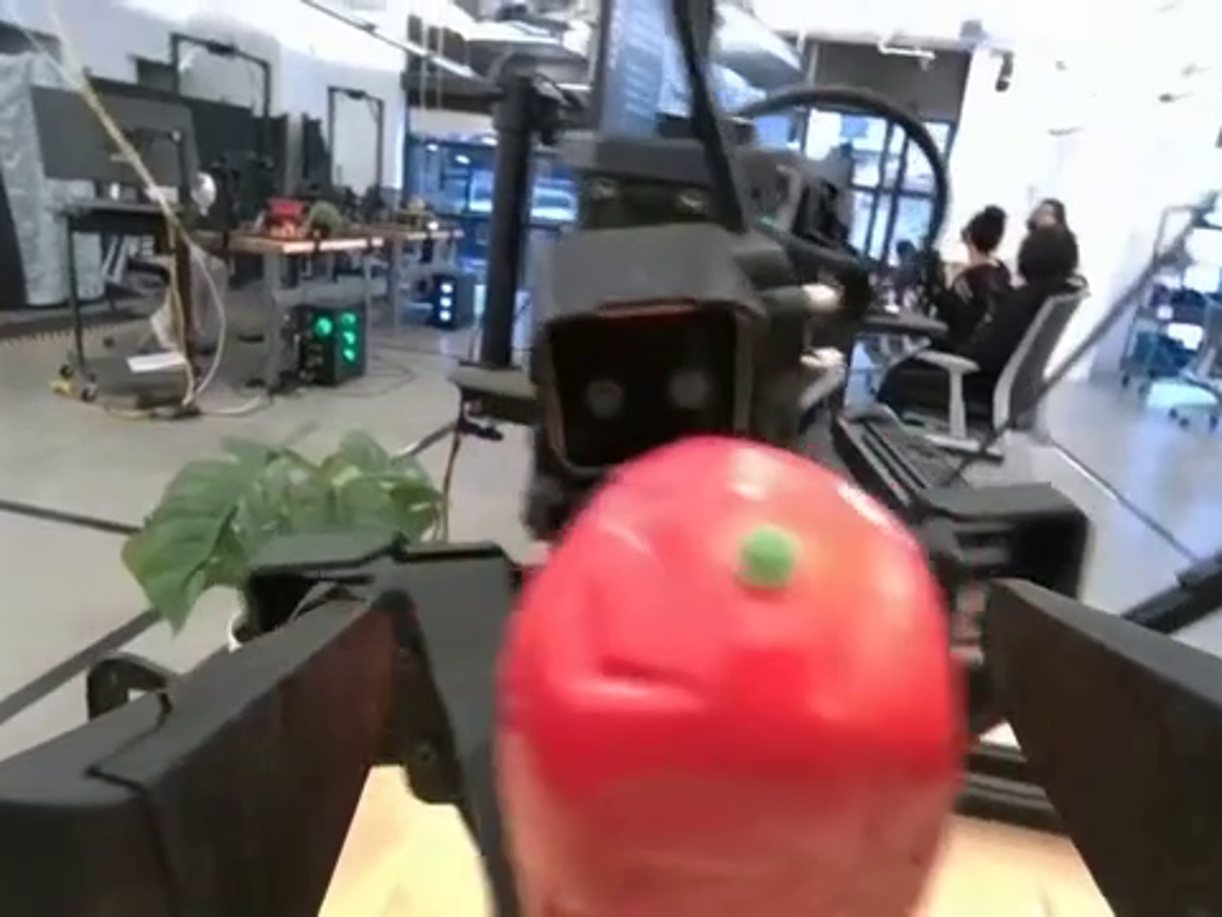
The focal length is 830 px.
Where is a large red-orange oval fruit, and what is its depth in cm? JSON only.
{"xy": [731, 747], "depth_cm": 7.6}
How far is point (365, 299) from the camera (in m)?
5.08
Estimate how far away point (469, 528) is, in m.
3.09
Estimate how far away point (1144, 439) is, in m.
4.89
